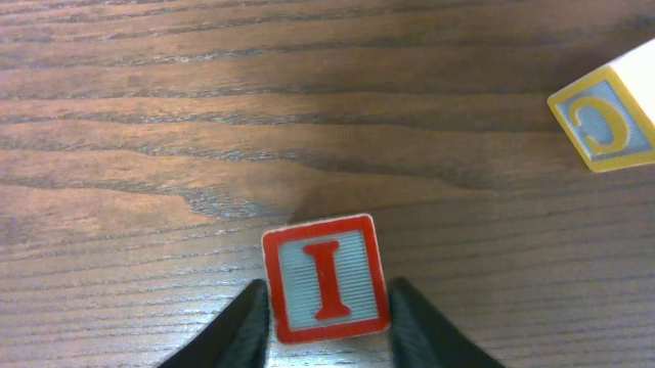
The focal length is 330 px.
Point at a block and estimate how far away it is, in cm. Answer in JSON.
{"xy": [321, 255], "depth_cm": 8.7}
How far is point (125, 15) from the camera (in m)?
0.13
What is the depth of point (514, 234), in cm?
11.1
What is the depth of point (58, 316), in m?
0.12
